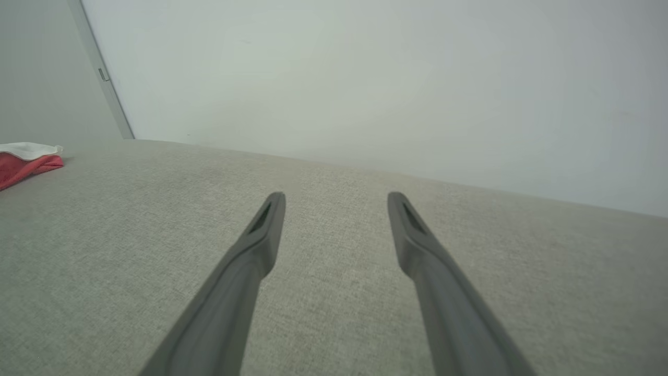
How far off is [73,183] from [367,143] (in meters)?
0.463

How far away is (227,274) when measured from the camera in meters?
0.070

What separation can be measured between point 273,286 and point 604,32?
1.670ft

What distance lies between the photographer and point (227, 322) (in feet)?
0.200

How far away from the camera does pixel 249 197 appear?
0.273 meters

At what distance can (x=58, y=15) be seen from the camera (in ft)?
1.984

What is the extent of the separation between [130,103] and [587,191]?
1150mm

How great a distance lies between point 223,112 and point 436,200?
0.571m

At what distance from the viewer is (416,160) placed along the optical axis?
1.623 ft

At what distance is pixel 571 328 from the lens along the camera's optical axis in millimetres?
140

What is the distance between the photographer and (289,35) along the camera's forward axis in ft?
1.592

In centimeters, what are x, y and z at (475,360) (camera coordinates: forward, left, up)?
(5.2, -3.0, -3.7)

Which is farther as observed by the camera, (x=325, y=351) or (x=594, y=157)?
(x=594, y=157)

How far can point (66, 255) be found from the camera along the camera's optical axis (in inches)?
7.71

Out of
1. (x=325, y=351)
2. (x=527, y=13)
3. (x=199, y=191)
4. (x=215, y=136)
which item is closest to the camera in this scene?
(x=325, y=351)

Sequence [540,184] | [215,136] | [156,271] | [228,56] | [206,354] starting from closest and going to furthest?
[206,354]
[156,271]
[540,184]
[228,56]
[215,136]

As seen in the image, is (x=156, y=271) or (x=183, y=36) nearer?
(x=156, y=271)

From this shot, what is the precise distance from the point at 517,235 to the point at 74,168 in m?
0.567

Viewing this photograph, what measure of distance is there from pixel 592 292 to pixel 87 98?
109.8 centimetres

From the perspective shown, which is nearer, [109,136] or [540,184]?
[540,184]

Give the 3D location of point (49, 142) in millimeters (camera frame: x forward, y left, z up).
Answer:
(645, 769, 120)

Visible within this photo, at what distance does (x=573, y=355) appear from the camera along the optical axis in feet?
0.415

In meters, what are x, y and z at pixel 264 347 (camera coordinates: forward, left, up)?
(0.135, 0.037, -0.087)
